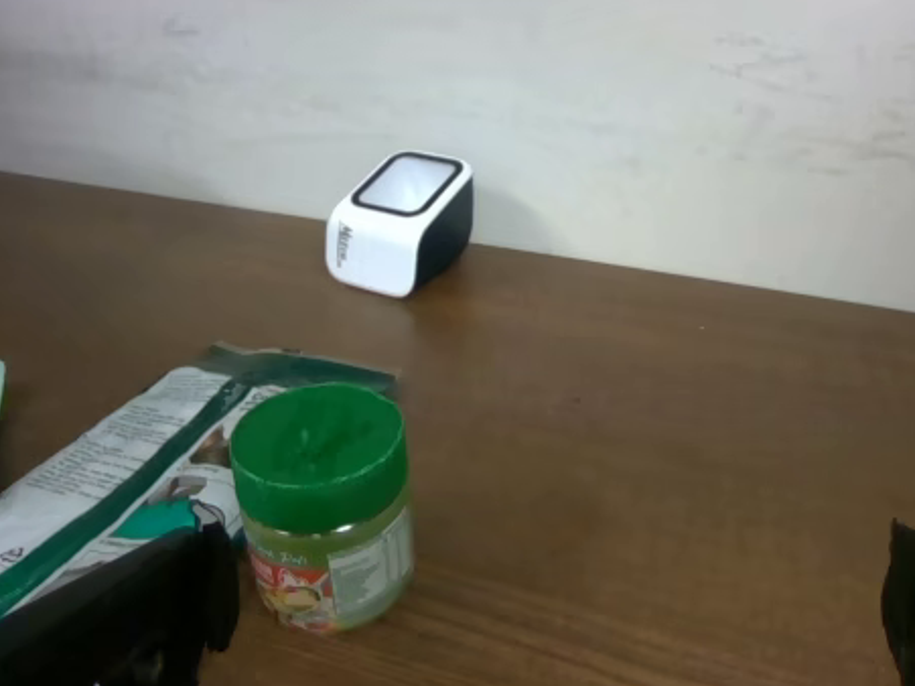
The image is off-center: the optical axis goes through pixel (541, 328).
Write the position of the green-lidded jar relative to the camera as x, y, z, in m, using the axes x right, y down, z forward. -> (-0.084, 0.046, 0.249)
